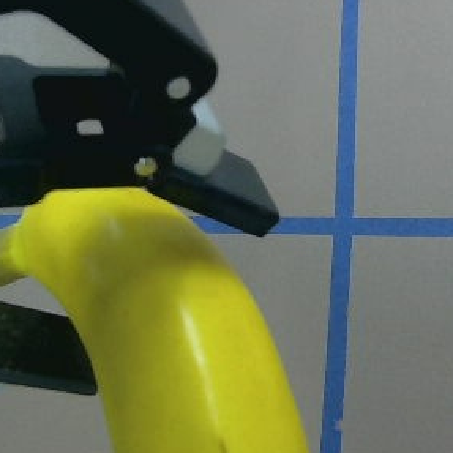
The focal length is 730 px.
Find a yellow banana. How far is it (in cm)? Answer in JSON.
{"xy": [204, 422], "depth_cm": 14.1}
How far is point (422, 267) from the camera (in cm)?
37.2
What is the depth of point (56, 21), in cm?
12.0
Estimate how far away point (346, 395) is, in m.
0.365
